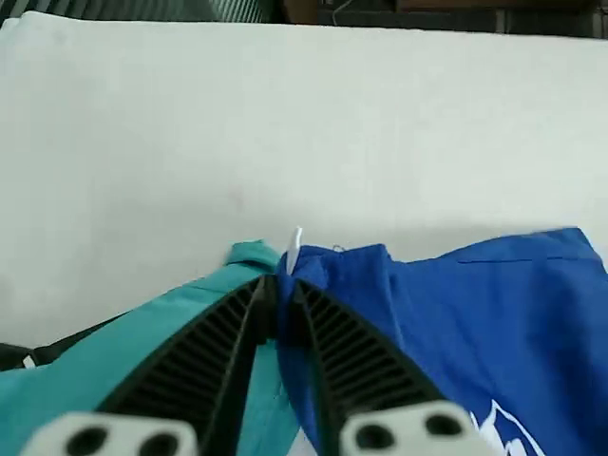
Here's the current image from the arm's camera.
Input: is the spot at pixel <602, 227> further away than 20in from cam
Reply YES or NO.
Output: NO
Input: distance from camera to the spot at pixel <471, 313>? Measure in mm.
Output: approximately 234mm
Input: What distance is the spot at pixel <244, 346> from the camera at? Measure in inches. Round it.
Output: approximately 4in
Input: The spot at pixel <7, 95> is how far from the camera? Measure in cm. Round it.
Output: approximately 40cm
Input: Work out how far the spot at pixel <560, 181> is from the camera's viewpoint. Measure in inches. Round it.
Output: approximately 12in
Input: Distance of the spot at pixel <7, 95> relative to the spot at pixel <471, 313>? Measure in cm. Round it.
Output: approximately 44cm
